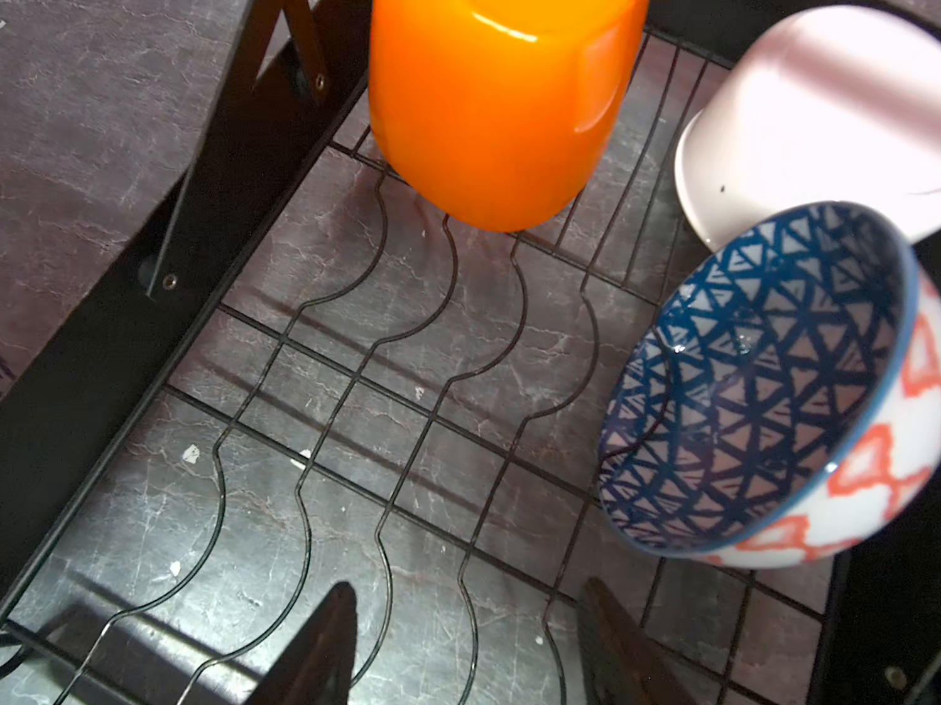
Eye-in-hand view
- Relative to the plain orange rounded-square bowl at 497,80, tell me if the blue-patterned bowl at 786,403 is right or left in the image.
- Right.
- To steer the gripper toward the plain orange rounded-square bowl at 497,80, which vertical direction in the image is correct?
- Up.
- If the robot picked up the plain orange rounded-square bowl at 497,80 and carried it over to the blue-patterned bowl at 786,403, would it move up or down in the image?
- Down.
- Would a 5 centimeters advance of the gripper leave its fingertips short of the spot where they're even with the plain orange rounded-square bowl at 497,80?
- Yep.
